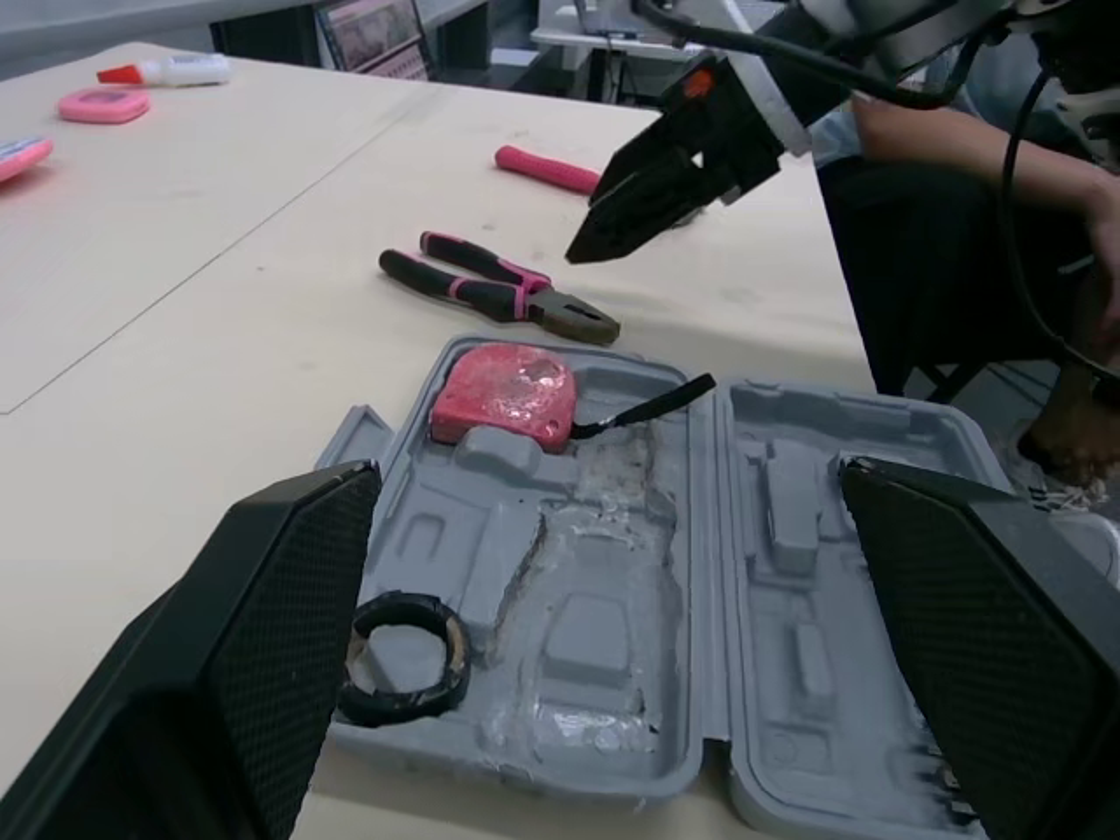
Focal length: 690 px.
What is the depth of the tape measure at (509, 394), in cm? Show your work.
True size ≈ 5.8 cm
Edge pixels: (444, 390), (576, 400)
Apparent size = √((576 - 444)² + (400 - 390)²) = 132 px
Distance = focal length · true size / apparent size = 690 · 5.8 / 132 = 30.3 cm
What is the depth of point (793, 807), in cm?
17.5
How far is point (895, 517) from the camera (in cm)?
8.8
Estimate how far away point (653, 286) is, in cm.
43.2
